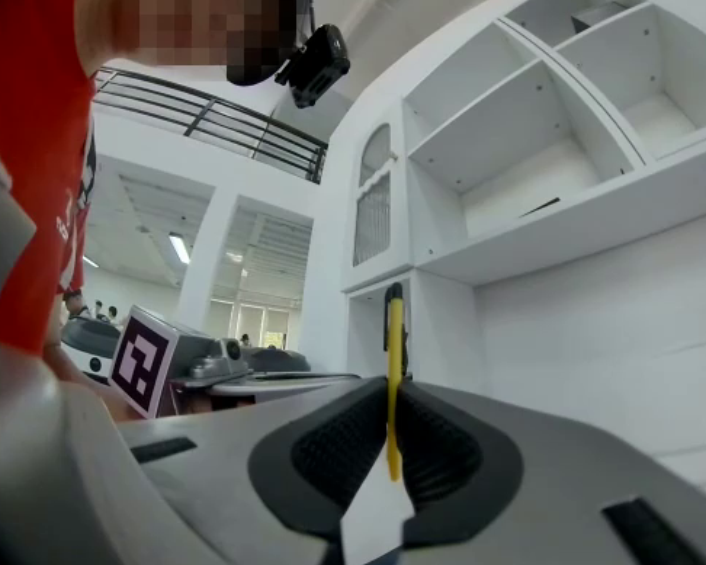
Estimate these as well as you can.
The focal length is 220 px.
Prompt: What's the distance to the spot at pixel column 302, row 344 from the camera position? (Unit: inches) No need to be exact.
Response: 65 inches or so.

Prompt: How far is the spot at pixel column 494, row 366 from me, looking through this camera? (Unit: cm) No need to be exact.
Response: Around 43 centimeters.

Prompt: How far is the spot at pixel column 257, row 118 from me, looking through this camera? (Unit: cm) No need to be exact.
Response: I'd say 208 centimeters.

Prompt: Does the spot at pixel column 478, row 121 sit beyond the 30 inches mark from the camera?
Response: Nope.

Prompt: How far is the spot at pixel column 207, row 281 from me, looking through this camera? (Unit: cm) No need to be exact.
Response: The depth is 154 centimeters.

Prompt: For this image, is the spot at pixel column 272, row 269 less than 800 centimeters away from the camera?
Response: Yep.

